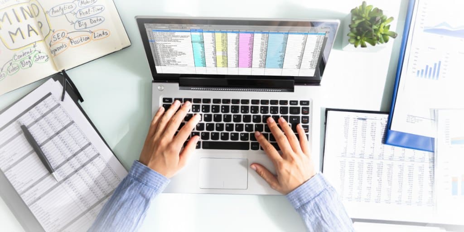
<question>How wide does the laptop measure? Reply in plain English.</question>
<answer>Roughly 14.3 inches.</answer>
<question>How far does the laptop lie from the point of view of this shot? Reply in plain English.</question>
<answer>Somewhere near 24.3 inches.</answer>
<question>Which object is longer along its longest side, the laptop keyboard or the black pen? Reply in plain English.</question>
<answer>The laptop keyboard, I'd say.</answer>
<question>What's the end-to-end length of the keyboard key at pixel (x=225, y=145)? Reply in plain English.</question>
<answer>3.6 inches, roughly.</answer>
<question>How long is the paper with data table at pixel (x=376, y=170) in reality? Reply in plain English.</question>
<answer>That's around 11.0 inches.</answer>
